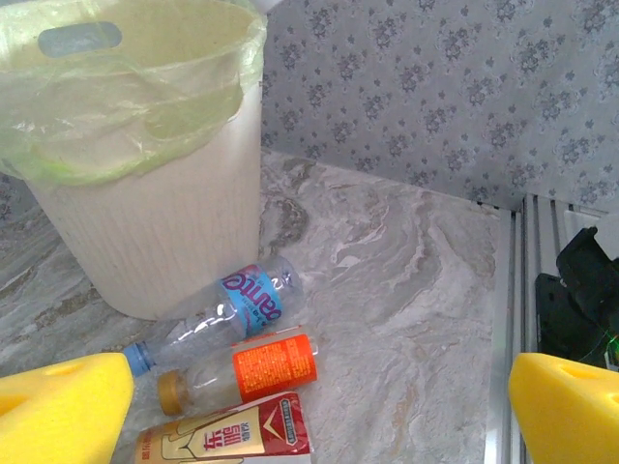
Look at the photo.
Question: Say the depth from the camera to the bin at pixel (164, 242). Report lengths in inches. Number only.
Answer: 14.3

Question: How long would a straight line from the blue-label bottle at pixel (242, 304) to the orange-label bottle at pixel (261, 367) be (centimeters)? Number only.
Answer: 7.3

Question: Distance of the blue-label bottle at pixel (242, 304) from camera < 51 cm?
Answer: yes

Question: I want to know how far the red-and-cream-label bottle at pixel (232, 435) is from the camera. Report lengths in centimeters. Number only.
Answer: 30.1

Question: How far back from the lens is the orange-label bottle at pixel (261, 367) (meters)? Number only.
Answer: 0.356

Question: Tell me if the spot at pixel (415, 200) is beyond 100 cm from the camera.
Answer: no

